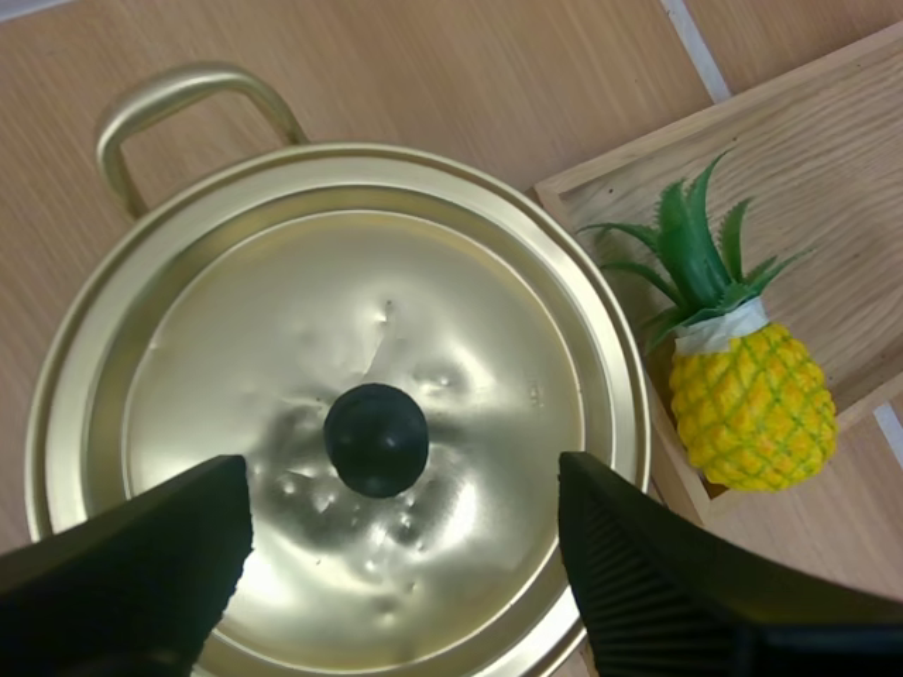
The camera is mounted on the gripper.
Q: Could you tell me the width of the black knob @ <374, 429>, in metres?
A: 0.025 m
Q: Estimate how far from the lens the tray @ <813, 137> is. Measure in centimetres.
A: 28.0 cm
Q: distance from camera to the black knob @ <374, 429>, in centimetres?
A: 13.5 cm
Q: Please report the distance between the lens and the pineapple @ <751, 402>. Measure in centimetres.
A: 19.6 cm
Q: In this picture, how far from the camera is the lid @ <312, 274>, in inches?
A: 6.2 in
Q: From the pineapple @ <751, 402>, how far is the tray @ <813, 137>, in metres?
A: 0.171 m
